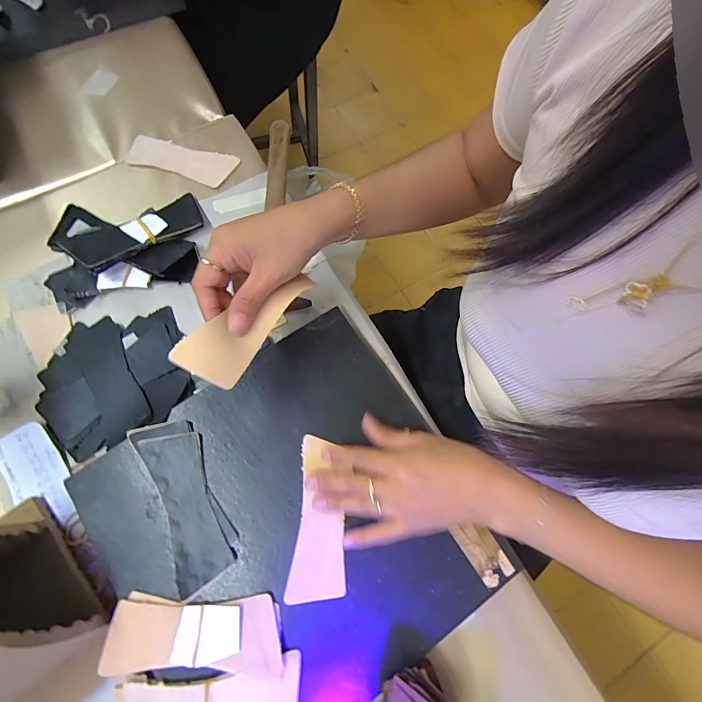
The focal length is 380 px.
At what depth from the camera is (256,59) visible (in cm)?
76.8

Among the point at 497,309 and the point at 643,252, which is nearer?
the point at 643,252

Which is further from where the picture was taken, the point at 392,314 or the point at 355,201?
the point at 392,314

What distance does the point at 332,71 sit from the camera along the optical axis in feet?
4.643

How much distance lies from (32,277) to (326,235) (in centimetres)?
34.7

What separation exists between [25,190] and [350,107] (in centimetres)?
130.0

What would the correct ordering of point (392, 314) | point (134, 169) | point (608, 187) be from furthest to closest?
point (392, 314) → point (134, 169) → point (608, 187)

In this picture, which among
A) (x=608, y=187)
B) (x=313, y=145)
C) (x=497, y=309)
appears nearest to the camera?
(x=608, y=187)

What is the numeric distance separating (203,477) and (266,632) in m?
0.139

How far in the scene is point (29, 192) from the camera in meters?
0.456

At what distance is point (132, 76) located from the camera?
517 millimetres

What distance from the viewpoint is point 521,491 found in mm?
289

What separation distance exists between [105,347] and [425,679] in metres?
0.418

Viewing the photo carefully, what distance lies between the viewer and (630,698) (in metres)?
0.963

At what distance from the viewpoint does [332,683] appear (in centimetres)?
31.0

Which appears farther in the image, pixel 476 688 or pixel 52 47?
pixel 52 47

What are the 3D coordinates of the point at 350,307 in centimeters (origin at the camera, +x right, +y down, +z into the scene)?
(0.0, -5.0, 42.8)

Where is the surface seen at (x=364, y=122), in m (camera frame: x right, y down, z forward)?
(0.052, -0.879, 1.451)

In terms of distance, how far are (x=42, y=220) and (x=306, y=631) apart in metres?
0.513

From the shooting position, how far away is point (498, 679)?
343 millimetres

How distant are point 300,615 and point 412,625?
0.316ft

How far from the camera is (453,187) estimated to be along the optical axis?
1.174ft

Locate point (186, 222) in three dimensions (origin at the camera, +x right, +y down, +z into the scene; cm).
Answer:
(-18.8, -14.6, 42.8)
